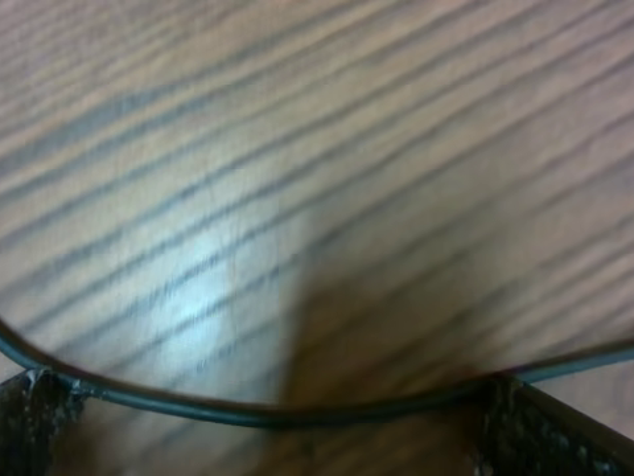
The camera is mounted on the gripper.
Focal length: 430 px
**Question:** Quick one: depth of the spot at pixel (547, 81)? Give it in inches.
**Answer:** 5 inches

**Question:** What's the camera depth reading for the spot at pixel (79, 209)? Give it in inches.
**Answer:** 4 inches

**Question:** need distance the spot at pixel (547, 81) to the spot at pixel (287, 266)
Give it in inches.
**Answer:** 3 inches

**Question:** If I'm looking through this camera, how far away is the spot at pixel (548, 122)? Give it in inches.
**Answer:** 4 inches

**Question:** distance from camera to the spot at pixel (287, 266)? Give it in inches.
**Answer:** 4 inches

